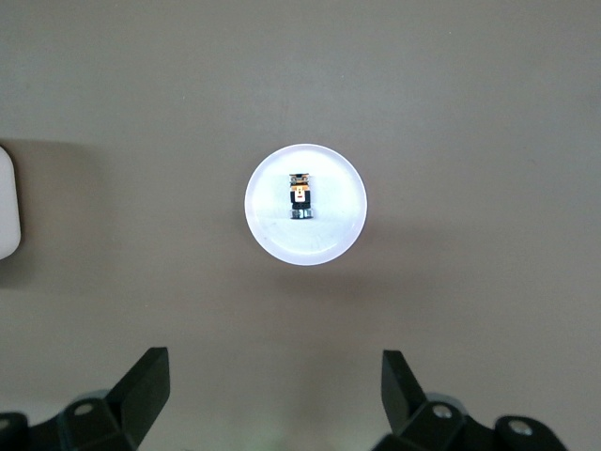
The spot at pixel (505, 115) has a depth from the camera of 0.517 meters.
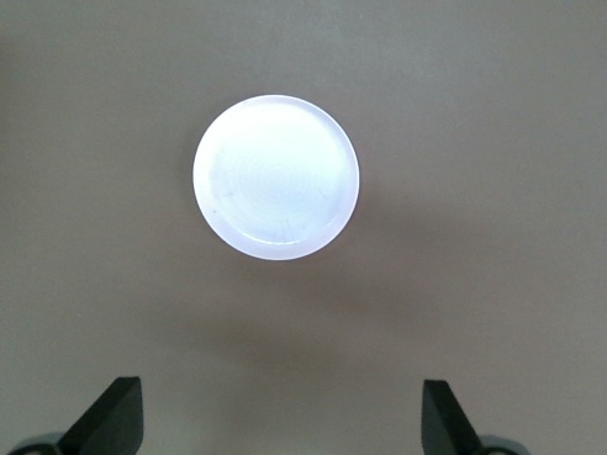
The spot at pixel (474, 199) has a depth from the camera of 0.533 meters.
